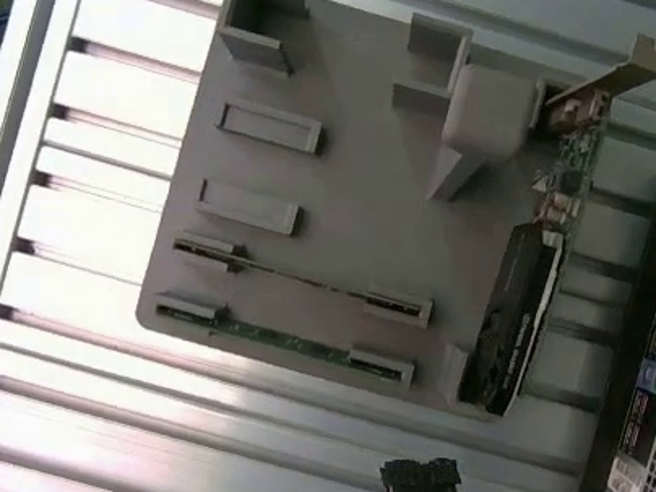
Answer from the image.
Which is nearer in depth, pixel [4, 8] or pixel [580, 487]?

Pixel [580, 487].

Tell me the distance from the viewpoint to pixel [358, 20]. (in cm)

Approximately 37.1 centimetres.

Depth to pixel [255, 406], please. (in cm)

Approximately 37.3 centimetres.

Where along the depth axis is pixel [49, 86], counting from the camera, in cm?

Approximately 39.1 centimetres.

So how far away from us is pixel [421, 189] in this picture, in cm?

Approximately 36.2 centimetres.

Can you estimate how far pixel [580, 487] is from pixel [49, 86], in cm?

Approximately 38.0 centimetres.

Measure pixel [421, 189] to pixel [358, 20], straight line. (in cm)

Approximately 10.2 centimetres.

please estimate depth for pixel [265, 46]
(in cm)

Approximately 33.7 centimetres.

